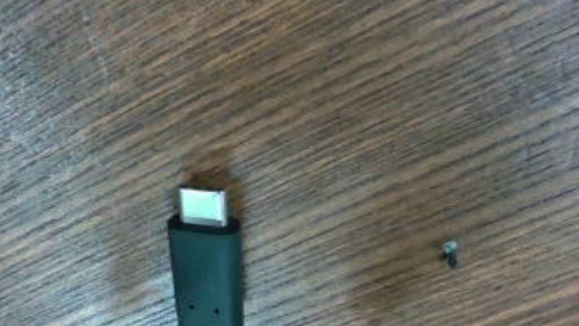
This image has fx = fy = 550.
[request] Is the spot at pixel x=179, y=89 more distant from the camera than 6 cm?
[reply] Yes.
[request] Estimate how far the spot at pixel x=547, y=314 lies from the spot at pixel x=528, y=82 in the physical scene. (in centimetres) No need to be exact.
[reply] 5 cm.
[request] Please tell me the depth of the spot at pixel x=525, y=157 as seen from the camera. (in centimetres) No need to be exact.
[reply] 9 cm.
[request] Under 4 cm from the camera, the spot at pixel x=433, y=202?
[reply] No.
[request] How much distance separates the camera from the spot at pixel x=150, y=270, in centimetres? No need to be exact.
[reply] 10 cm.
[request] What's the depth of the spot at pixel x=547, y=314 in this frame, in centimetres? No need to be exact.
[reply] 11 cm.
